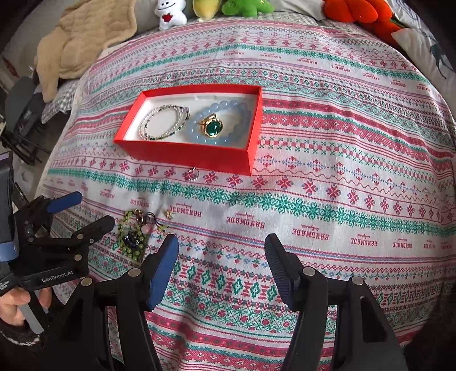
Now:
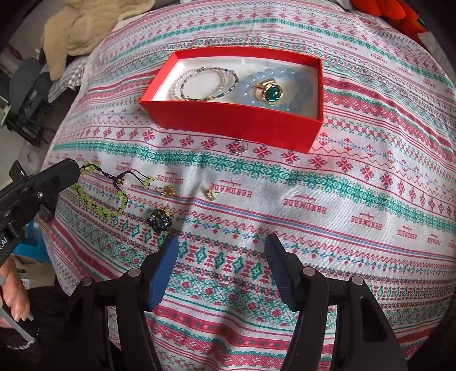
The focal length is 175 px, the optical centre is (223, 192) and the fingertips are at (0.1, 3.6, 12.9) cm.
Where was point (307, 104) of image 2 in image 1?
[244, 133]
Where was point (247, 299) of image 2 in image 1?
[198, 300]
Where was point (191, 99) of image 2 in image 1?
[151, 138]
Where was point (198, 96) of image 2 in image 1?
[157, 133]
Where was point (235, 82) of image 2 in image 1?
[185, 119]
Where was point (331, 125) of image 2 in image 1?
[276, 146]
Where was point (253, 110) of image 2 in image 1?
[192, 146]
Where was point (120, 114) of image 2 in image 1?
[102, 146]
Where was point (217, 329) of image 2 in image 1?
[177, 326]
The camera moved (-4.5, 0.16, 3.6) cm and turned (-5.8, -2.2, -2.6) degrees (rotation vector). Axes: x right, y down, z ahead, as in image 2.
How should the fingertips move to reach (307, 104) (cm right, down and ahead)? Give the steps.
In image 1: (244, 133)
Lens distortion: too large to triangulate
Depth ≈ 13.0 cm
Right of the camera ≈ 7.6 cm
Down from the camera ≈ -7.9 cm
Offset = (right, down, depth) - fingertips = (7.6, -7.9, 13.0) - (0.1, 3.6, 12.9) = (7.5, -11.5, 0.1) cm
Between the fingers? no
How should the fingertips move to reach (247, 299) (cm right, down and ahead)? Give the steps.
In image 1: (198, 300)
Lens distortion: too large to triangulate
Depth ≈ 13.0 cm
Right of the camera ≈ 2.1 cm
Down from the camera ≈ 9.2 cm
Offset = (right, down, depth) - fingertips = (2.1, 9.2, 13.0) - (0.1, 3.6, 12.9) = (2.0, 5.6, 0.1) cm
Between the fingers? no
